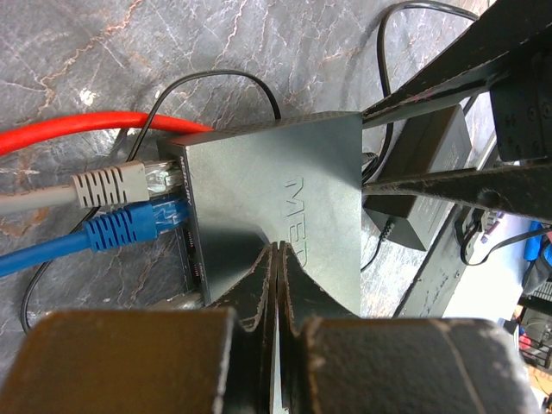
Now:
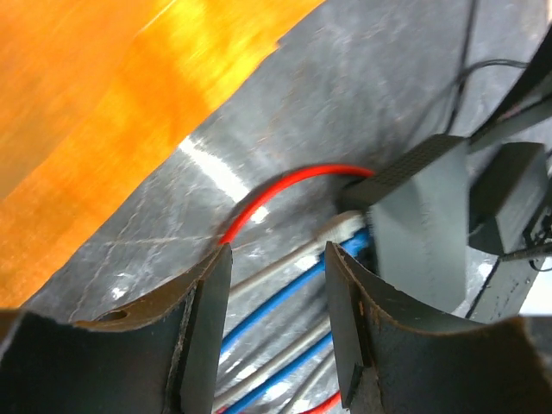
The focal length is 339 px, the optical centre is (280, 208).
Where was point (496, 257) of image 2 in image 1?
[428, 248]
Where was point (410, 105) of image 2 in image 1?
[341, 46]
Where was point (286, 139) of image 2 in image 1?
[156, 41]
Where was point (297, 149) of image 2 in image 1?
[175, 62]
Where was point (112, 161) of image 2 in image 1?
out of view
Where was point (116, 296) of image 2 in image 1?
out of view
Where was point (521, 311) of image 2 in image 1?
[448, 307]
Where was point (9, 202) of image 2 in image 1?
out of view
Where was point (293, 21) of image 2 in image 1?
out of view
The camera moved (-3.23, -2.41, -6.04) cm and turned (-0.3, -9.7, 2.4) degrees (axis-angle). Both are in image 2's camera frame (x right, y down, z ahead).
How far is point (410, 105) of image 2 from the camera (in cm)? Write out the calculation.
Match in image 1: (341, 46)
Lens distortion: small
Without the rotation = (341, 46) rotated by (0.3, 9.7, -2.4) degrees = (396, 33)
Shift in y = 33 − 105 = -72 px
Pixels from centre = 33 − 208 = -175 px
Depth = (focal length × move down − pixels from centre × move ahead) ÷ shift = (339 × (-2.41) − (-175) × (-6.04)) ÷ (-72) = (-816.99 − 1057) ÷ (-72) = -1873.99 ÷ (-72) = 26.0 cm
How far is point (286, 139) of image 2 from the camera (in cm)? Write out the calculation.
Match in image 1: (156, 41)
Lens distortion: small
Without the rotation = (156, 41) rotated by (0.3, 9.7, -2.4) degrees = (211, 51)
Shift in y = 51 − 139 = -88 px
Pixels from centre = 51 − 208 = -157 px
Depth = (focal length × move down − pixels from centre × move ahead) ÷ shift = (339 × (-2.41) − (-157) × (-6.04)) ÷ (-88) = (-816.99 − 948.28) ÷ (-88) = -1765.27 ÷ (-88) = 20.1 cm
